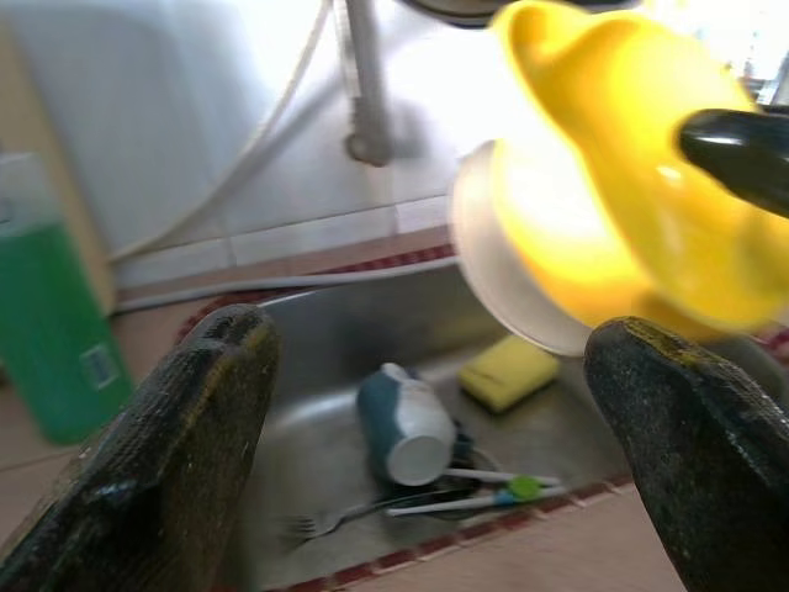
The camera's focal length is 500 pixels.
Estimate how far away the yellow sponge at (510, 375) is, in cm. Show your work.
Actual size ≈ 6.8 cm
Opposite edges: (493, 347), (524, 396)
Size in pixels = √((524 − 493)² + (396 − 347)²) = 58 px
Depth = focal length × actual size ÷ size in pixels = 500 × 6.8 ÷ 58 = 58.6 cm
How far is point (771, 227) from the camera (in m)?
0.160
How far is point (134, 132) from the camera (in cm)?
47.8
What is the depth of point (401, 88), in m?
0.533
